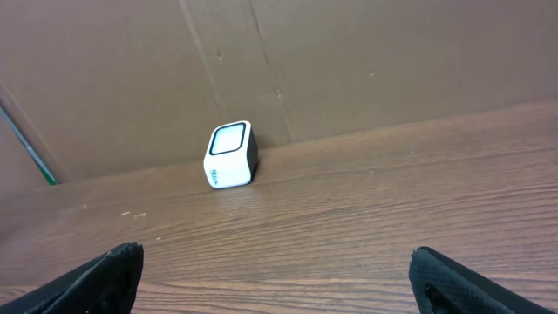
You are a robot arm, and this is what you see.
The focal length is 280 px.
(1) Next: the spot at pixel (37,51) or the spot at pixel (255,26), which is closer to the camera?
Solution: the spot at pixel (255,26)
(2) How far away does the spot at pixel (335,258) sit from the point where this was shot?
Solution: 32.6 cm
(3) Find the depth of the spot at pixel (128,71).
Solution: 69.1 cm
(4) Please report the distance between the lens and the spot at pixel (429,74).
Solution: 54.5 cm
